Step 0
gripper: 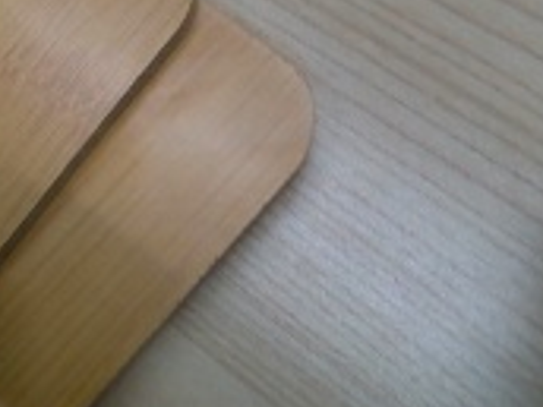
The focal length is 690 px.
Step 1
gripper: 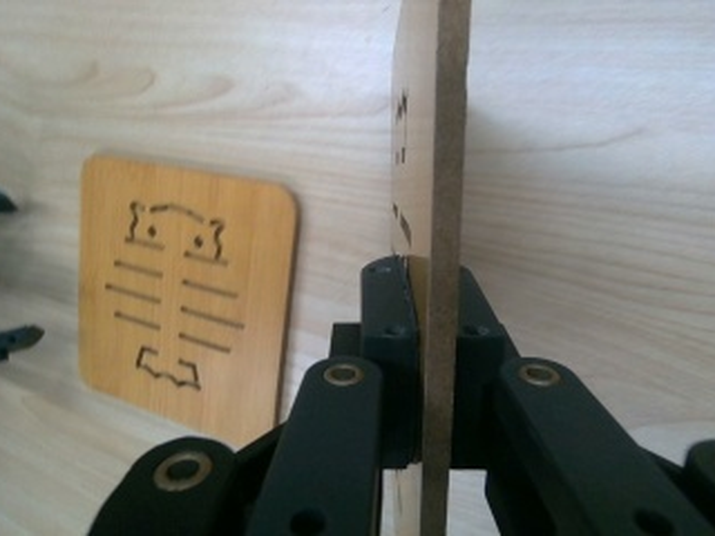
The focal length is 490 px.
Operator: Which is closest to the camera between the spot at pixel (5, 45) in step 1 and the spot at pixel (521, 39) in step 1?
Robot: spot at pixel (521, 39) in step 1
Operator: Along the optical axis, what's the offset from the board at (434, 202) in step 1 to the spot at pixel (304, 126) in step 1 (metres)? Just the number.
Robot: 0.162
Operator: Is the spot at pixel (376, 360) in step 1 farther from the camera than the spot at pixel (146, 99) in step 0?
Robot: no
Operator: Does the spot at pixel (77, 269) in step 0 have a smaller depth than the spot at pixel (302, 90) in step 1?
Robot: yes
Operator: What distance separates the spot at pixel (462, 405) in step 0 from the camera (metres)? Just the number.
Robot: 0.102
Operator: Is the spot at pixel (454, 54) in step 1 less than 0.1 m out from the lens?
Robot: yes
